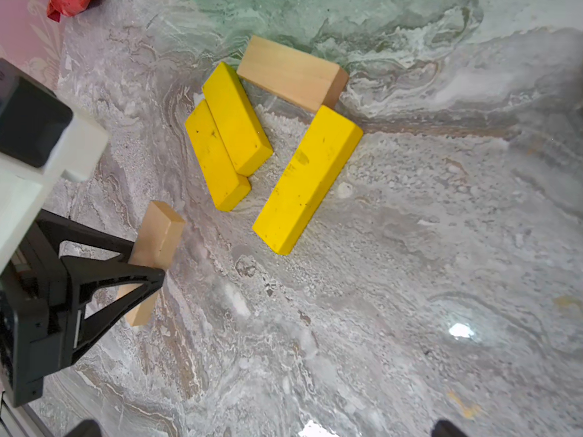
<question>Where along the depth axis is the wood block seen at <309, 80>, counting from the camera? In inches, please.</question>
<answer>8.8</answer>
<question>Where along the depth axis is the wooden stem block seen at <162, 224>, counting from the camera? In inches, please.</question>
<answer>9.5</answer>
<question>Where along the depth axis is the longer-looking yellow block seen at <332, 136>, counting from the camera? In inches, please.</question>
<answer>8.2</answer>
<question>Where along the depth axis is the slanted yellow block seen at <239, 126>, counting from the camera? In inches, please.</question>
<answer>10.3</answer>
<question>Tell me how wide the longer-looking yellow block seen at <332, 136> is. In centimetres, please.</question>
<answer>3.1</answer>
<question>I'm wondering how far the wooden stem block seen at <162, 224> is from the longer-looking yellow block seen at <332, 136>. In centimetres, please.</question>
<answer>12.9</answer>
